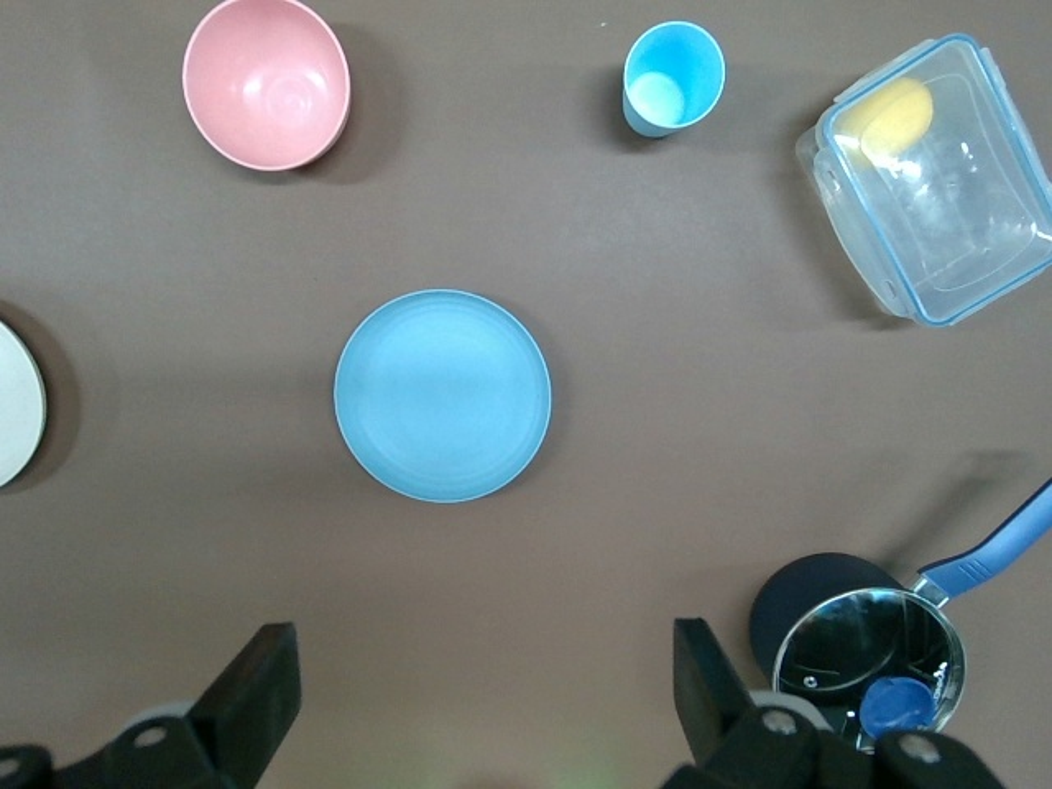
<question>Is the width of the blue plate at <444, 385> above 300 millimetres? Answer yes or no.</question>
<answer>No</answer>
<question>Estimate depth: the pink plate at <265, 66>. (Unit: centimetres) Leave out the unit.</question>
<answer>54.5</answer>
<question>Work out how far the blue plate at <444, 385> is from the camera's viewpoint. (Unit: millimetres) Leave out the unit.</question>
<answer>598</answer>
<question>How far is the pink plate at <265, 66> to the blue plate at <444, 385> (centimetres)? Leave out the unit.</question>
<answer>31.7</answer>
